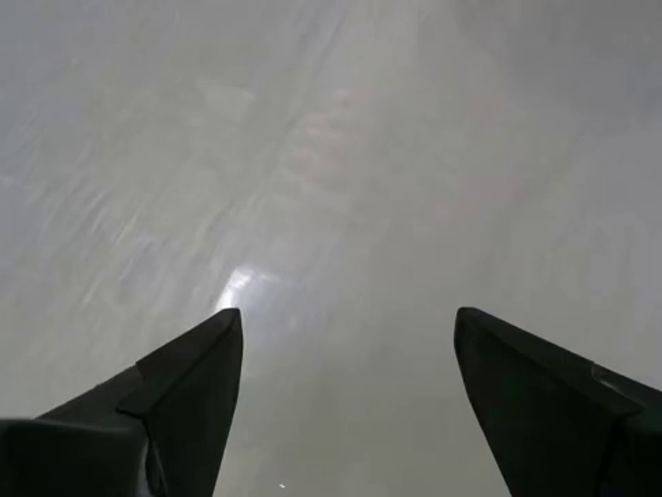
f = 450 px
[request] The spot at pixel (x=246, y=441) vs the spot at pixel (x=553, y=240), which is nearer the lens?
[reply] The spot at pixel (x=246, y=441).
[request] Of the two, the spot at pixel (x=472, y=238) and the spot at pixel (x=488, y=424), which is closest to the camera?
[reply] The spot at pixel (x=488, y=424).
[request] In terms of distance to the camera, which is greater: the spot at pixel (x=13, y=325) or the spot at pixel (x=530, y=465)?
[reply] The spot at pixel (x=13, y=325).
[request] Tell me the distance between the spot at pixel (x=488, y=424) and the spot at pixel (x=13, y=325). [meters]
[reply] Roughly 0.24 m.
